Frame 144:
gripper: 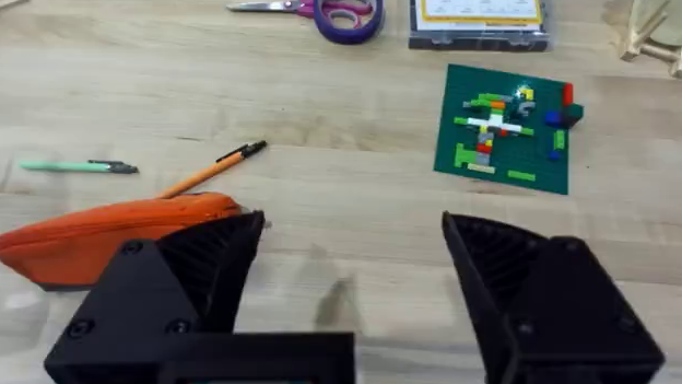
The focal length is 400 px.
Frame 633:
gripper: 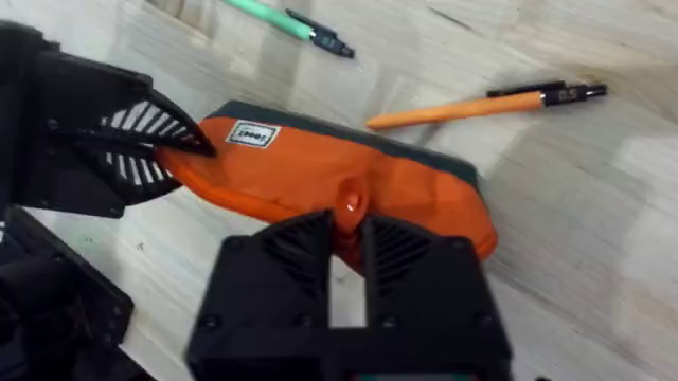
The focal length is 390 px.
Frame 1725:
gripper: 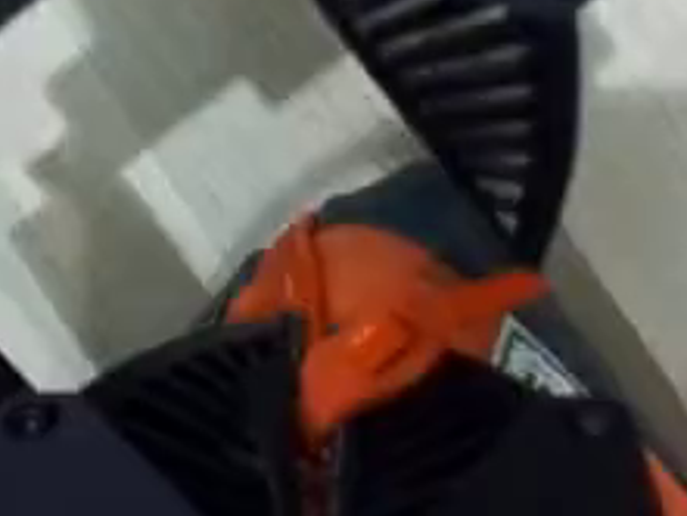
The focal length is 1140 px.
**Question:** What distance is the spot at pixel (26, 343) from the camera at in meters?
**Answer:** Somewhere near 0.364 m.

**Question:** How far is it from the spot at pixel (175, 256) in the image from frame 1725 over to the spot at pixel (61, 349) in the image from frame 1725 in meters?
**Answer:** 0.049 m or so.

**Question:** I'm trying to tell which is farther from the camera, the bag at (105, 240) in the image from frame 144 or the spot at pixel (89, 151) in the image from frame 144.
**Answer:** The spot at pixel (89, 151) in the image from frame 144 is further away.

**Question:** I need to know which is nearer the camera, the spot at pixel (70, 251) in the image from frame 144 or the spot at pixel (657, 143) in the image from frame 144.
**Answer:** The spot at pixel (70, 251) in the image from frame 144 is closer to the camera.

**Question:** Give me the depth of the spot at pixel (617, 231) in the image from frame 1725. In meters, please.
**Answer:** Its depth is about 0.336 m.

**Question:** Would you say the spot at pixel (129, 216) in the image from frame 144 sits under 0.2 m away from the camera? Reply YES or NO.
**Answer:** NO

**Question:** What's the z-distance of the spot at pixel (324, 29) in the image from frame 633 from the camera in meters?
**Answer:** 0.279 m from the camera.

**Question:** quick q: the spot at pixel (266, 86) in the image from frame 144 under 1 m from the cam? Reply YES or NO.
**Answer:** YES

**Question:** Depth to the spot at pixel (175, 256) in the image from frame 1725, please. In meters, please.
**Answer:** Roughly 0.354 m.

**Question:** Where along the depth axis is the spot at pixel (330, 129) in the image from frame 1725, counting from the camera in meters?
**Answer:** Around 0.343 m.

